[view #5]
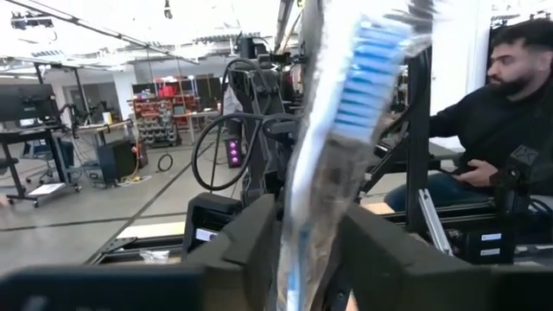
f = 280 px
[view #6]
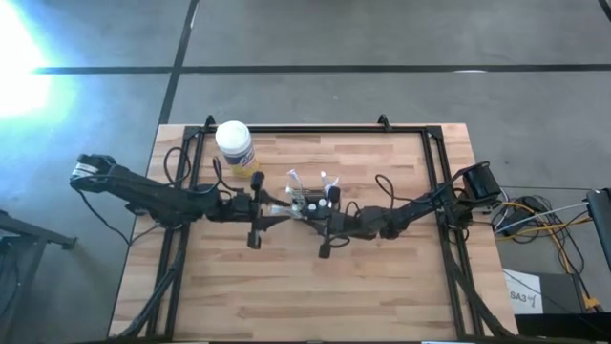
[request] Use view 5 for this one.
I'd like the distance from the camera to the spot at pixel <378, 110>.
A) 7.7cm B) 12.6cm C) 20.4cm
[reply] A)
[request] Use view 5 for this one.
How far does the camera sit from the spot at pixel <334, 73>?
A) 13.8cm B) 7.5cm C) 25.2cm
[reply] B)
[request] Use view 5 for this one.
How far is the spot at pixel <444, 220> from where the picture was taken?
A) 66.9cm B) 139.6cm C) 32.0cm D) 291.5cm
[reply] A)
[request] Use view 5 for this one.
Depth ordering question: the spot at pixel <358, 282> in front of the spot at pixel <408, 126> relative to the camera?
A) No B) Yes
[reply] B)
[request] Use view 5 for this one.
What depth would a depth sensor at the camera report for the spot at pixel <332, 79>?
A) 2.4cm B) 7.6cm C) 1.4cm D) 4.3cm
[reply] B)
